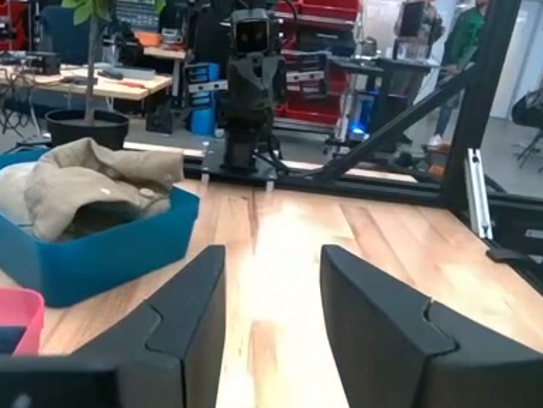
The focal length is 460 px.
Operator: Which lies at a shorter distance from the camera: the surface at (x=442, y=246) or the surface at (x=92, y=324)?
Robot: The surface at (x=92, y=324) is closest.
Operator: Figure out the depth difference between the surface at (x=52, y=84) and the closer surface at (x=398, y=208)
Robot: The gap is 1222 mm.
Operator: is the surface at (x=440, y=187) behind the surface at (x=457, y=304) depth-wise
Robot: yes
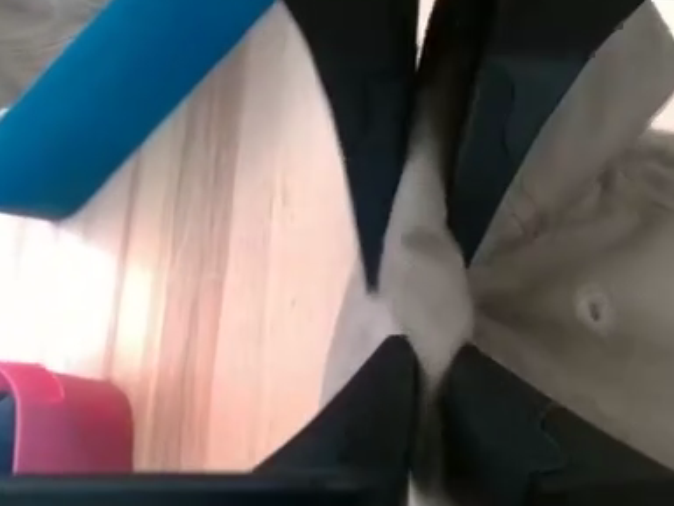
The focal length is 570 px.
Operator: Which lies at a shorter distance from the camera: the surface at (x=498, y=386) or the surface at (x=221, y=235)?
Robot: The surface at (x=498, y=386) is closest.
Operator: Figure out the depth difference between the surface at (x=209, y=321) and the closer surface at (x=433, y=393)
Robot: The gap is 152 mm.
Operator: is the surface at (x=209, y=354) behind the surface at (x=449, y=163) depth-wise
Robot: yes
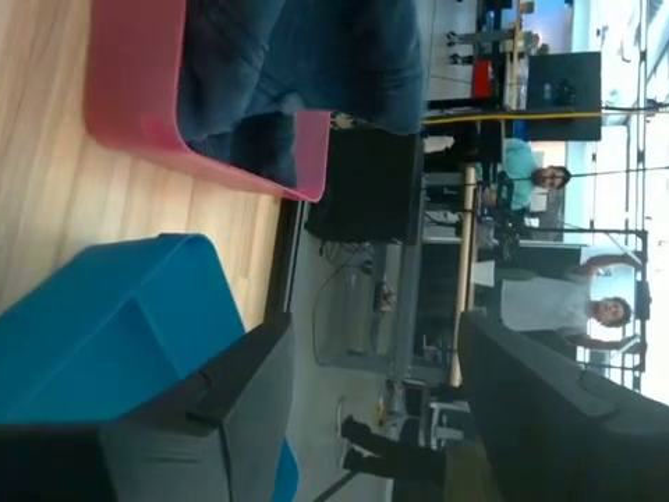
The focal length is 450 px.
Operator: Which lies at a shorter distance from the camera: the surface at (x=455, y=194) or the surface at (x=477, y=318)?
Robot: The surface at (x=477, y=318) is closest.
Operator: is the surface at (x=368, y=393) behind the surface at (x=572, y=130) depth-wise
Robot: yes
